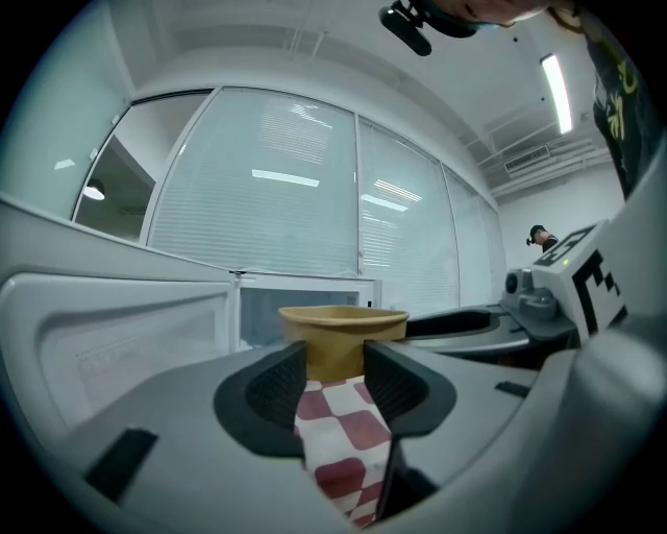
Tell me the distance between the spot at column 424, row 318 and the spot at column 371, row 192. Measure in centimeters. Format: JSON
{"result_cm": 95.4}

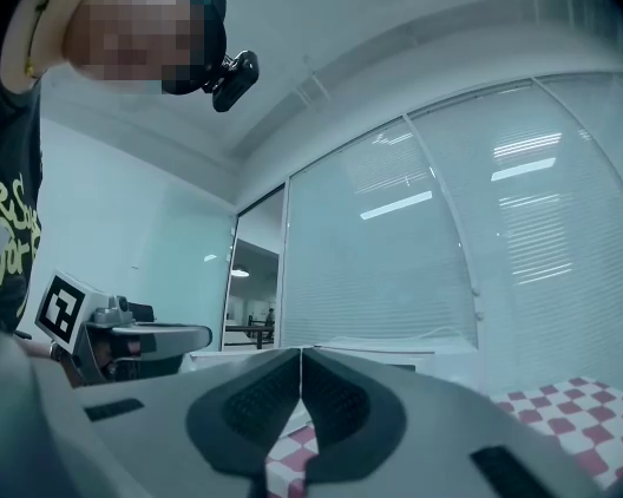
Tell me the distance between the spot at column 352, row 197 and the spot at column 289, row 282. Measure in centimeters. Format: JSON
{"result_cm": 70.3}

